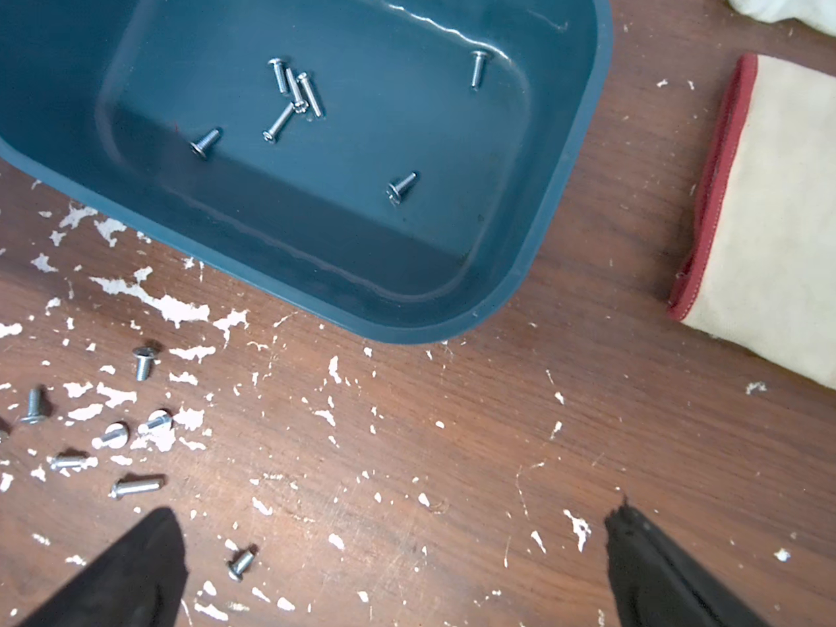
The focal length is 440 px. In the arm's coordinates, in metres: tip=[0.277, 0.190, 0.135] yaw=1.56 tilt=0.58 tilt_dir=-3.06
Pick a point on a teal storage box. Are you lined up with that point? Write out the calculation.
Teal storage box: at (595, 72)
Spot straight below the gripper: (406, 424)
Error right in the image ≈ 0.070 m
Error up in the image ≈ 0.131 m
Image right, in the arm's axes = (cos(yaw), sin(yaw)) = (cos(1.56), sin(1.56)) = (0.011, 1.000)
Image up, in the arm's axes = (-sin(yaw), cos(yaw)) = (-1.000, 0.011)
Move = error right · image right + error up · image up = 0.070 · (0.011, 1.000) + 0.131 · (-1.000, 0.011) = (-0.130, 0.071) m
New position = tip + move = (0.277, 0.190) + (-0.130, 0.071) = (0.147, 0.261) m
Length of the move = √((-0.130)² + 0.071²) = 0.148 m
Lined up (within 0.02 m)? 0.148 ≥ 0.02, so no
